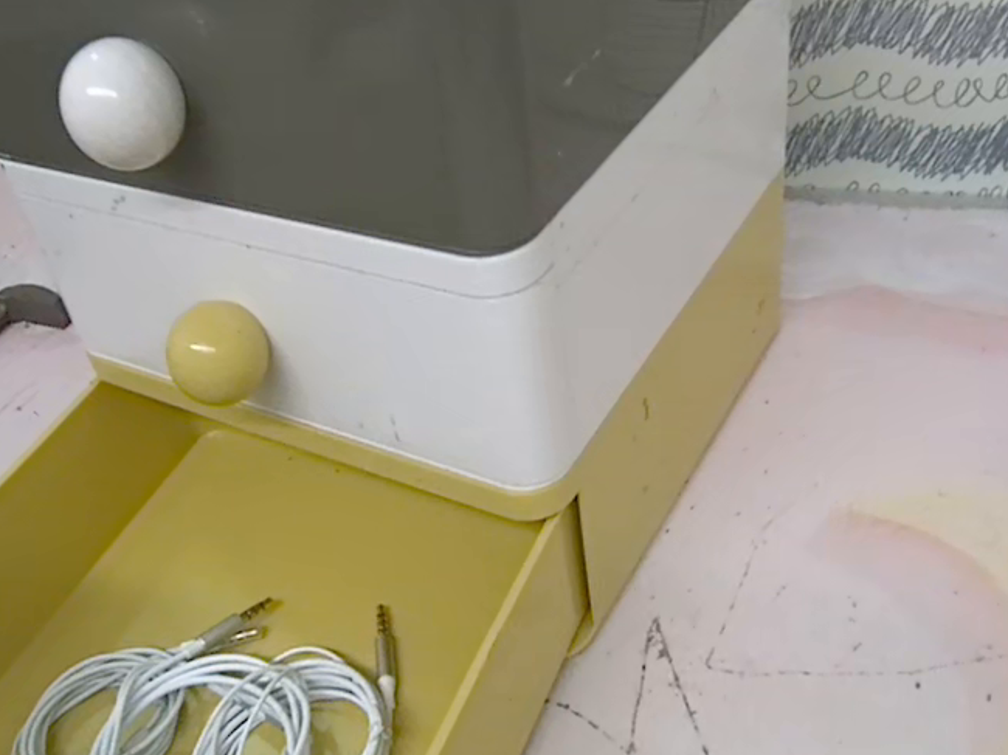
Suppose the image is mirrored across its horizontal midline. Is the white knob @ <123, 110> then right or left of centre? left
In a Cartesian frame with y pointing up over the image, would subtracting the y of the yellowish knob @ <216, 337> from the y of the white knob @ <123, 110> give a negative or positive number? positive
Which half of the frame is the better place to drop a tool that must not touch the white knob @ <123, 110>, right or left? right
